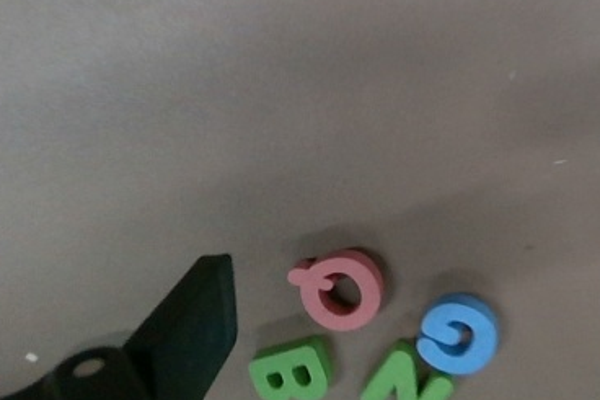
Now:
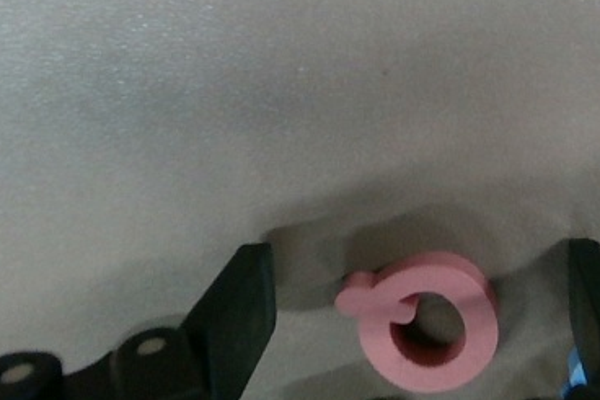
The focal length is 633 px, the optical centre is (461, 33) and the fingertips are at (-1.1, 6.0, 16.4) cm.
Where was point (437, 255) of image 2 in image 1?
[346, 252]
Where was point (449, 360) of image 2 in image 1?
[353, 312]
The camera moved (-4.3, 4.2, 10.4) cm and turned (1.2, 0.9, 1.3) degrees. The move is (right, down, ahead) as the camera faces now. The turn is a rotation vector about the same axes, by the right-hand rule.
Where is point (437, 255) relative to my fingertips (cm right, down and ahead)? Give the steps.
In image 1: (346, 252)
Lens distortion: small
Corrected for the turn = (346, 252) rotated by (-1.2, -0.9, -1.3) degrees = (340, 270)
Shift in x = 340 - 437 = -97 px
Pixels from centre = 340 - 461 = -121 px
Depth = (focal length * move right - pixels from centre * move ahead) / shift = (633 * (-4.3) - (-121) * 10.4) / (-97) = (-2721.9 - (-1258.4)) / (-97) = -1463.5 / (-97) = 15.1 cm
Right of the camera = (x - centre x) * depth / focal length = (437 - 461) * 15.1 / 633 = -0.6 cm
Down from the camera = (y - centre y) * depth / focal length = (255 - 33) * 15.1 / 633 = 5.3 cm
From the fingertips = (right, down, depth) - fingertips = (-0.6, 5.3, 15.1) - (-1.1, 6.0, 16.4) = (0.5, -0.7, -1.3) cm
Between the fingers? yes
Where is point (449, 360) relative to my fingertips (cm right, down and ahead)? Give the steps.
In image 1: (353, 312)
Lens distortion: small
Corrected for the turn = (353, 312) rotated by (-1.2, -0.9, -1.3) degrees = (348, 331)
Shift in x = 348 - 449 = -101 px
Pixels from centre = 348 - 461 = -113 px
Depth = (focal length * move right - pixels from centre * move ahead) / shift = (633 * (-4.3) - (-113) * 10.4) / (-101) = (-2721.9 - (-1175.2)) / (-101) = -1546.7 / (-101) = 15.3 cm
Right of the camera = (x - centre x) * depth / focal length = (449 - 461) * 15.3 / 633 = -0.3 cm
Down from the camera = (y - centre y) * depth / focal length = (360 - 33) * 15.3 / 633 = 7.9 cm
From the fingertips = (right, down, depth) - fingertips = (-0.3, 7.9, 15.3) - (-1.1, 6.0, 16.4) = (0.8, 1.9, -1.1) cm
Between the fingers? maybe
